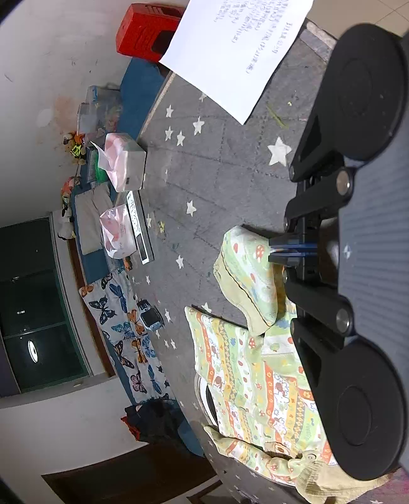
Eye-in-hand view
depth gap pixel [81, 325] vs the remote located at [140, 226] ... 1.739 meters
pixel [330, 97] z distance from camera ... 0.053 meters
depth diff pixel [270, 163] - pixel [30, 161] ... -1.330 meters
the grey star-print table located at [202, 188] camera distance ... 0.286 meters
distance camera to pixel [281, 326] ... 0.205 meters
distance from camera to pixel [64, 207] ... 2.000 meters
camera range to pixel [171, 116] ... 0.311 meters
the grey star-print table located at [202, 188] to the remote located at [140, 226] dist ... 0.219 meters
